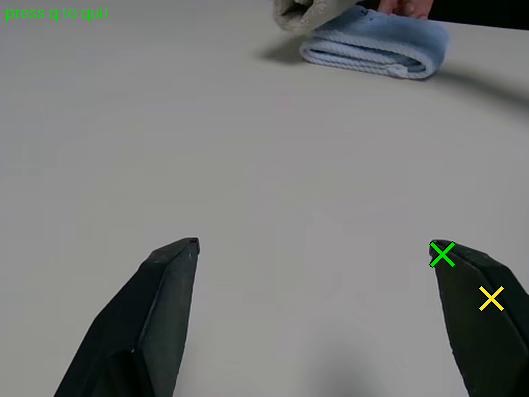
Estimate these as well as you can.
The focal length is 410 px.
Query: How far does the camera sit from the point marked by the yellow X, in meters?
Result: 0.08 m
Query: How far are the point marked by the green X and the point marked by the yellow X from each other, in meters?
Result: 0.03 m
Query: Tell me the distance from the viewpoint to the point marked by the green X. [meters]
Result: 0.11 m
